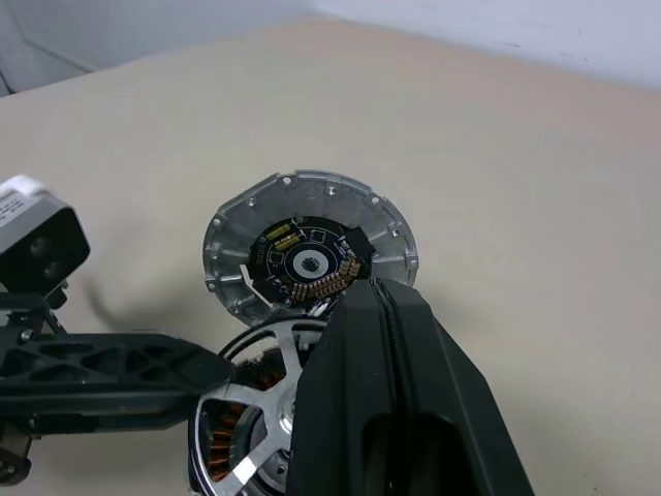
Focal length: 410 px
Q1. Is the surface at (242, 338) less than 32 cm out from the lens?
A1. Yes.

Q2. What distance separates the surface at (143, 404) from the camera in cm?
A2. 12.8 cm.

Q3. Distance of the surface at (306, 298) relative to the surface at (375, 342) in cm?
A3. 10.3 cm.

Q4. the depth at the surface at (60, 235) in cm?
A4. 18.3 cm.

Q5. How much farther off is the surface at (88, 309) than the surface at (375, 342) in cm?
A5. 18.3 cm.

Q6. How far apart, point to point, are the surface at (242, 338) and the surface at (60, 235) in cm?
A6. 10.5 cm.

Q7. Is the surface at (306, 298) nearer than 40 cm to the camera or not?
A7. Yes.

